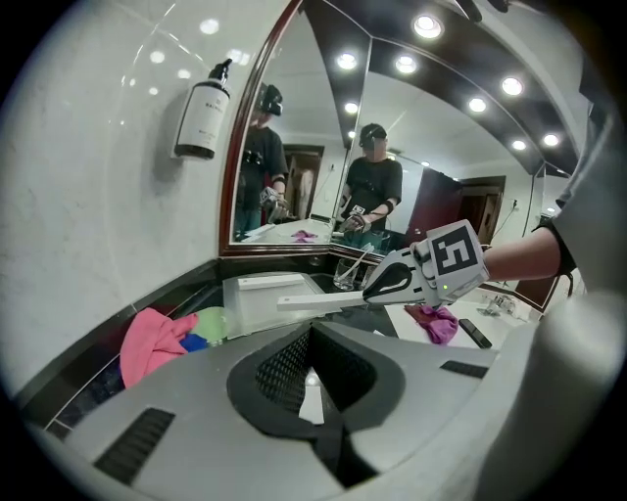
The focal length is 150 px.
What depth does the camera see the spot at pixel 217,166 at? Answer in a sentence. -> Its depth is about 26.7 cm.
What depth does the camera see the spot at pixel 257,205 at? Answer in a sentence. -> Its depth is about 37.8 cm.
What depth does the camera see the spot at pixel 226,206 at? Answer in a sentence. -> Its depth is about 32.2 cm.
What depth does the camera see the spot at pixel 352,309 at? Answer in a sentence. -> Its depth is about 42.3 cm.
What depth does the camera see the spot at pixel 324,231 at? Answer in a sentence. -> Its depth is about 54.3 cm.
What depth does the camera see the spot at pixel 259,289 at? Answer in a sentence. -> Its depth is about 36.6 cm.
Calculate the distance from the spot at pixel 259,289 to the spot at pixel 226,206. Answer in a sentence. -> It comes to 22.1 cm.
Where along the depth axis is the spot at pixel 229,243, counting from the camera? Tell me briefly. -> 36.3 cm or so.
